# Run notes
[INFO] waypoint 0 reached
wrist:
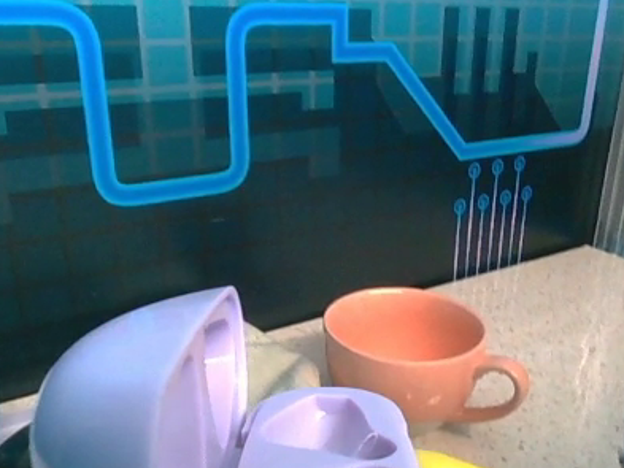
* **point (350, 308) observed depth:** 0.48 meters
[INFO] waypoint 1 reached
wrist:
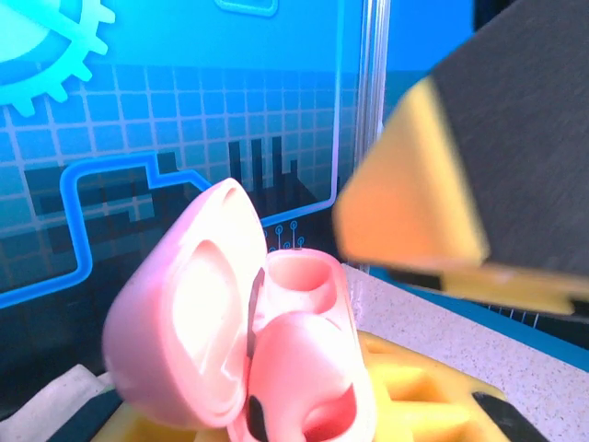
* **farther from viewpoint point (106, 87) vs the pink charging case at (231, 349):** point (106, 87)
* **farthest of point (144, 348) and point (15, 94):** point (15, 94)
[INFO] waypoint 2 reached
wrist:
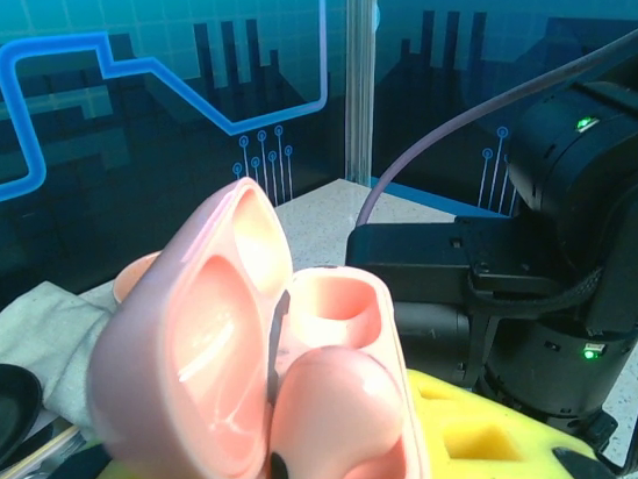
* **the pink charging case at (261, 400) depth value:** 0.07 meters
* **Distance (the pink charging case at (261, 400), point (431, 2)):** 0.77 meters
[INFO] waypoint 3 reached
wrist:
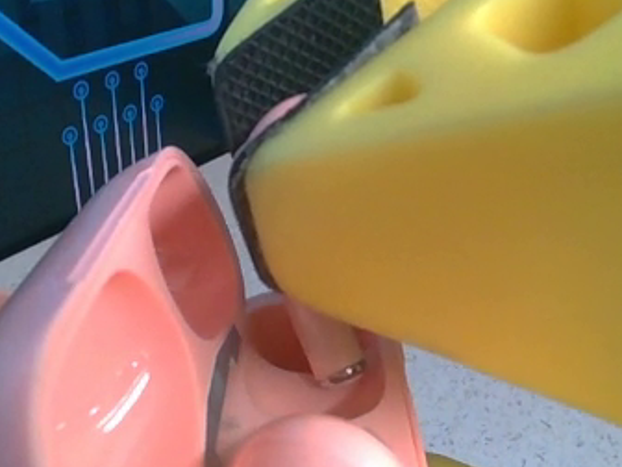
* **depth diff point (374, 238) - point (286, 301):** -0.03 meters
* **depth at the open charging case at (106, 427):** 0.05 meters
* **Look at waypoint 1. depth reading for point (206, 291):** 0.06 meters
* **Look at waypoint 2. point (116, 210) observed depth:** 0.58 meters
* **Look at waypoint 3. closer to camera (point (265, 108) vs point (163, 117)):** point (265, 108)
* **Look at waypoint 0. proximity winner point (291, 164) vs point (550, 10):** point (291, 164)
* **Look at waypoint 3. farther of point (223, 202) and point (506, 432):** point (223, 202)
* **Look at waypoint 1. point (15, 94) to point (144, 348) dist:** 0.44 meters
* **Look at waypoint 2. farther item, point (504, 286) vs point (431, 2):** point (431, 2)
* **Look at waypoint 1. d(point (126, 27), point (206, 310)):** 0.47 meters
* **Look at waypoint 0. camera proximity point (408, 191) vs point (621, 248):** point (408, 191)
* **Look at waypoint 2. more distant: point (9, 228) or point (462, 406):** point (9, 228)
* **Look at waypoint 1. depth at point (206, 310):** 0.06 meters
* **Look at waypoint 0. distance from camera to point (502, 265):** 0.76 meters
